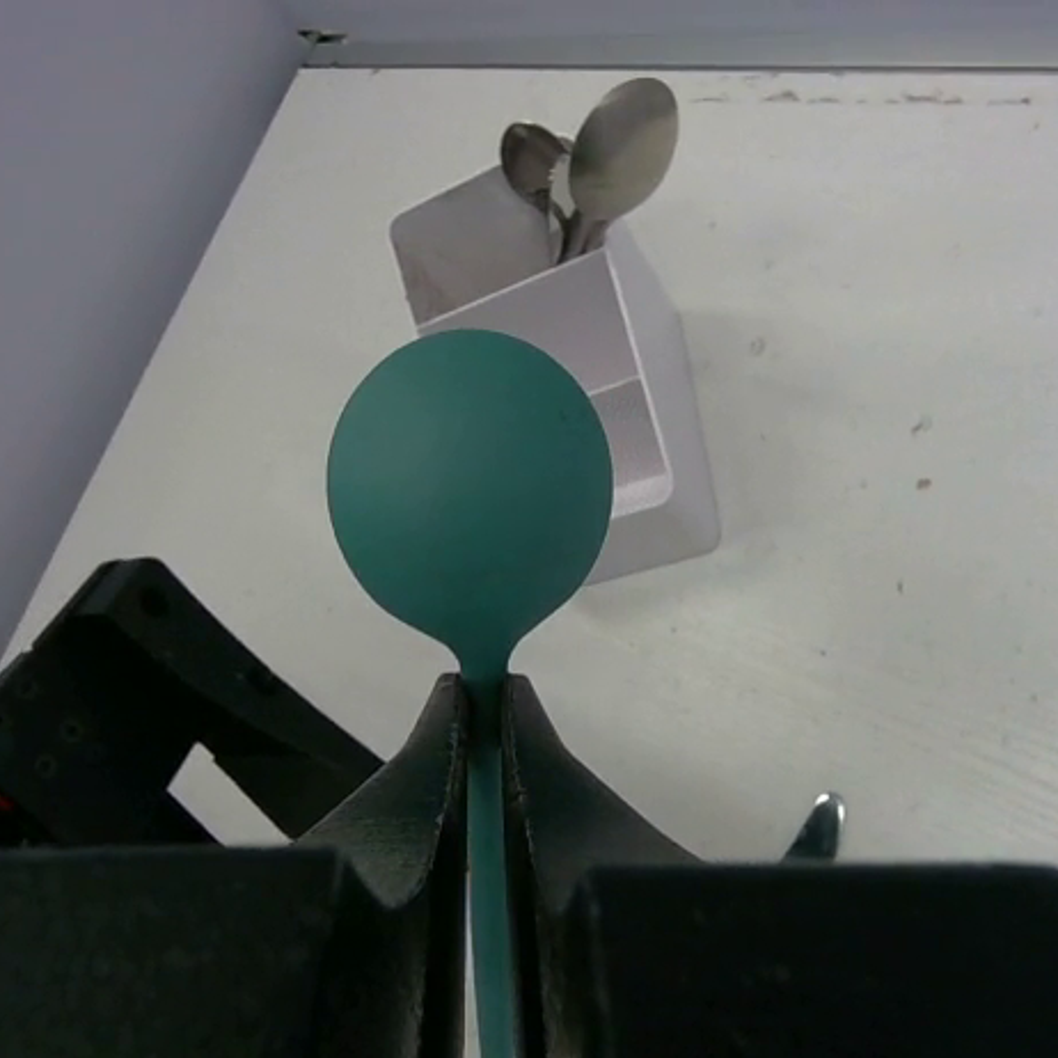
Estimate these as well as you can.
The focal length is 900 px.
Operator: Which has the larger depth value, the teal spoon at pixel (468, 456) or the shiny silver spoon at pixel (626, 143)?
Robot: The shiny silver spoon is the farther one.
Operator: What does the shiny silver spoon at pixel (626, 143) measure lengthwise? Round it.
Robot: 7 centimetres or so.
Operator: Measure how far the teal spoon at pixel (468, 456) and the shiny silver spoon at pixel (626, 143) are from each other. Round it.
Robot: Approximately 23 centimetres.
